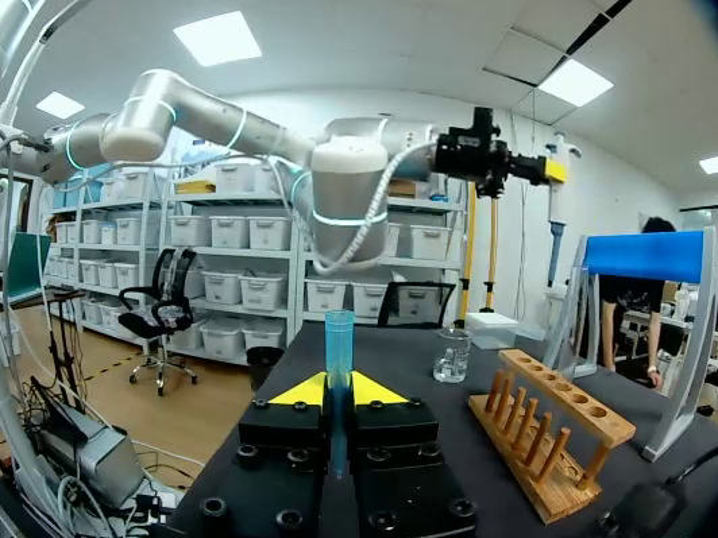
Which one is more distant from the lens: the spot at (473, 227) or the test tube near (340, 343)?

The spot at (473, 227)

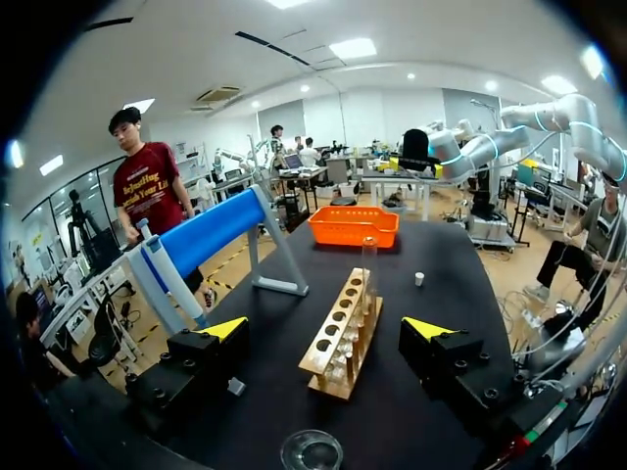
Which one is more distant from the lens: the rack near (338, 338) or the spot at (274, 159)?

The spot at (274, 159)

